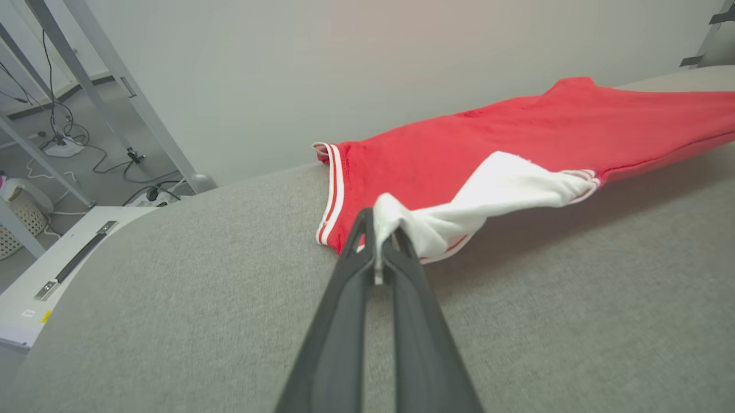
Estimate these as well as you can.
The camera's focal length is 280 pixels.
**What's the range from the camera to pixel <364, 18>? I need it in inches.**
15.8

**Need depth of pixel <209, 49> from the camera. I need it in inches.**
16.1

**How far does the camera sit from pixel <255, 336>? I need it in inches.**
7.4

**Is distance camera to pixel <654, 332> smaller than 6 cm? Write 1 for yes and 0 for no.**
0

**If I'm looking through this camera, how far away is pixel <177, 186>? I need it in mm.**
917

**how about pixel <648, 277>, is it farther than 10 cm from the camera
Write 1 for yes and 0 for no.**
1

